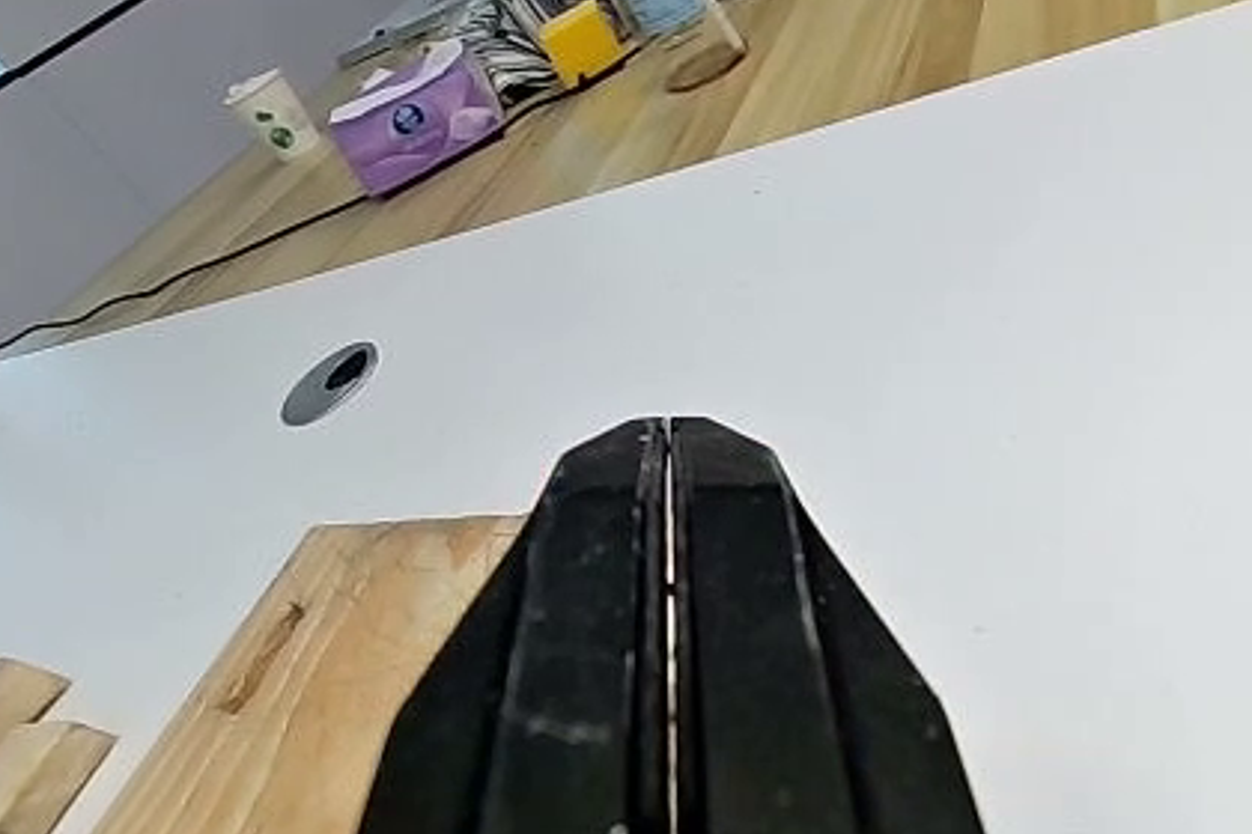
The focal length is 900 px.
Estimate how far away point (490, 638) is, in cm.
6.5
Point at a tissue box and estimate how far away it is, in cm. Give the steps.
Location: (418, 117)
Opposite edges: (345, 154), (487, 78)
Size in the image = √((487 − 345)² + (154 − 78)²) = 161 px
Physical size ≈ 12.8 cm
Depth = focal length × physical size ÷ size in the image = 900 × 12.8 ÷ 161 = 71.6 cm
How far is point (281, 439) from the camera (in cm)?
47.6
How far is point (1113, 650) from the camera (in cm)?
19.5
